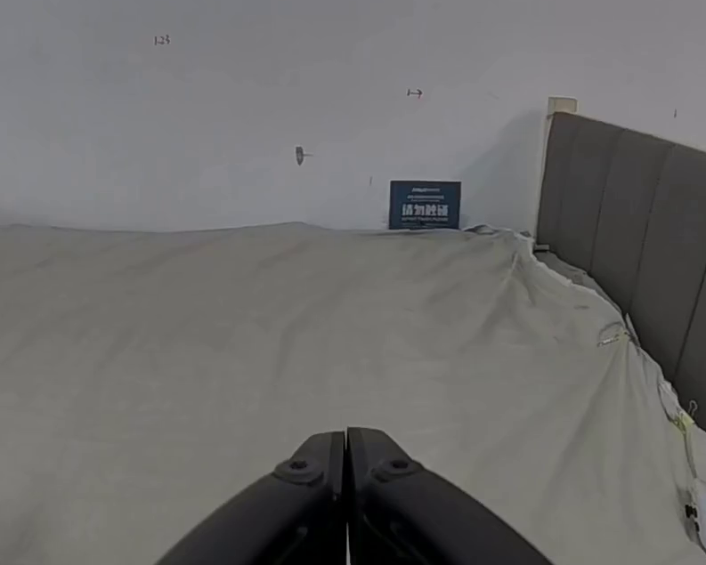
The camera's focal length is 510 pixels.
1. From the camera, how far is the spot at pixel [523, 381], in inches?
24.4 in
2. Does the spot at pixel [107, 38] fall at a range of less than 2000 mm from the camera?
yes
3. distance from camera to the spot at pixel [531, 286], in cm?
85.7 cm
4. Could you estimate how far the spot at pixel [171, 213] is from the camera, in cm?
123.1 cm
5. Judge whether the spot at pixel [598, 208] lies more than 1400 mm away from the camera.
no
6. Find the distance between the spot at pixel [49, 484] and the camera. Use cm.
44.4 cm
